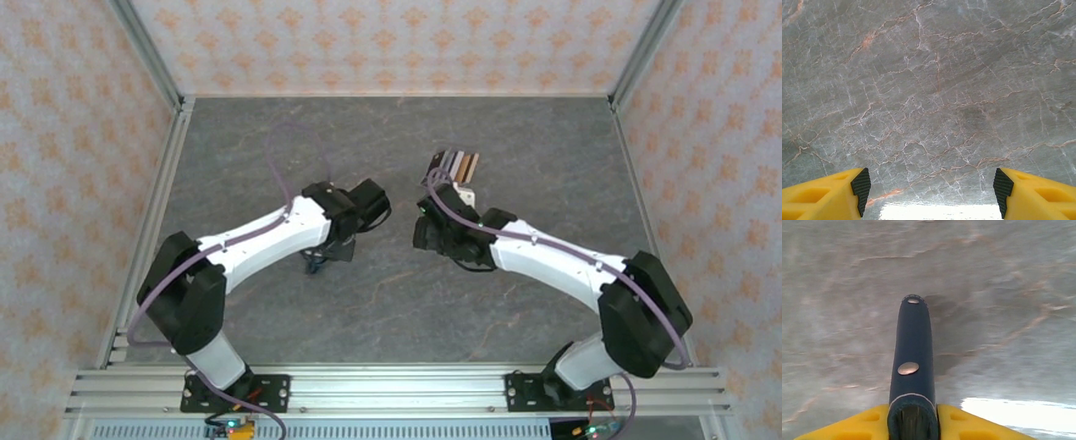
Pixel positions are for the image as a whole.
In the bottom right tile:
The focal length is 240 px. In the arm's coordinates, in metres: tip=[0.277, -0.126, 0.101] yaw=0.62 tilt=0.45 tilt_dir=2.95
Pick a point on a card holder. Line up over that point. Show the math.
Card holder: pixel (914, 345)
Going straight down, the gripper lands at: (954, 358)
Gap right in the image ≈ 0.000 m
Gap up in the image ≈ 0.027 m
Image right, in the arm's axes = (cos(yaw), sin(yaw)) = (cos(0.62), sin(0.62)) = (0.814, 0.581)
Image up, in the arm's axes = (-sin(yaw), cos(yaw)) = (-0.581, 0.814)
Move = gap right × image right + gap up × image up = 0.000 × (0.814, 0.581) + 0.027 × (-0.581, 0.814) = (-0.016, 0.022) m
New position = tip + move = (0.277, -0.126) + (-0.016, 0.022) = (0.261, -0.104) m
Distance to move = √((-0.016)² + 0.022²) = 0.027 m
Lined up to begin with (within 0.02 m)? 0.027 ≥ 0.02, so no
